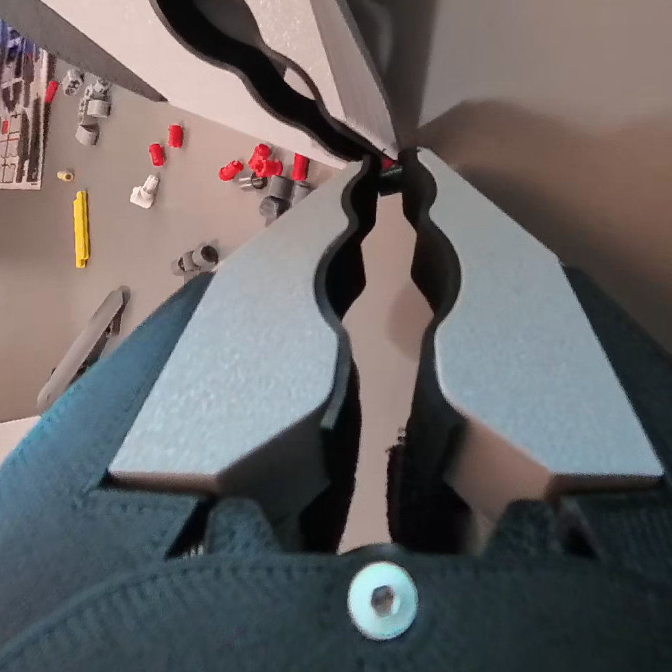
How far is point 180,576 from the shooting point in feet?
0.192

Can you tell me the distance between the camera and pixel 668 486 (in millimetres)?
64

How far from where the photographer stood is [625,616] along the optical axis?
0.172 ft

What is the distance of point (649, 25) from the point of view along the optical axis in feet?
0.351

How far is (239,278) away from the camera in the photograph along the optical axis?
0.310 ft

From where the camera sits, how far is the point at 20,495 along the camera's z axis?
0.070 metres

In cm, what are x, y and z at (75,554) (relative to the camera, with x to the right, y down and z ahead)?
(-2.6, 2.0, 6.5)

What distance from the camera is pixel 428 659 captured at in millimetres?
52

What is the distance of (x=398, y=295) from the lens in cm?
16.5

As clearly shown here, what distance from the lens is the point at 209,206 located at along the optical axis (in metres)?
0.233
